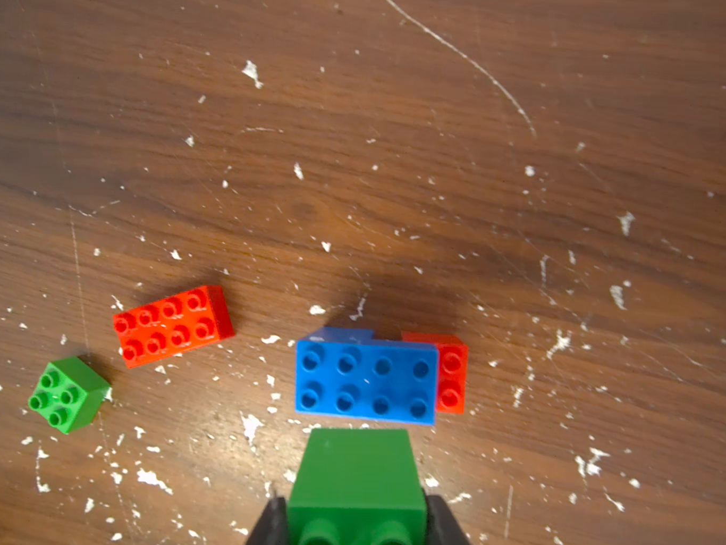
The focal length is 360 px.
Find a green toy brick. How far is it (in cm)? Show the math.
Position in the image: (357, 504)
Edges: (289, 531), (425, 531)
Size in the image = 425 - 289 = 136 px
True size: about 3.0 cm
Distance = focal length * true size / size in the image = 360 * 3.0 / 136 = 7.9 cm
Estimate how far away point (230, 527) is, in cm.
23.5
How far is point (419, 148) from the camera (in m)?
0.203
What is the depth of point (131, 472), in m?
0.243
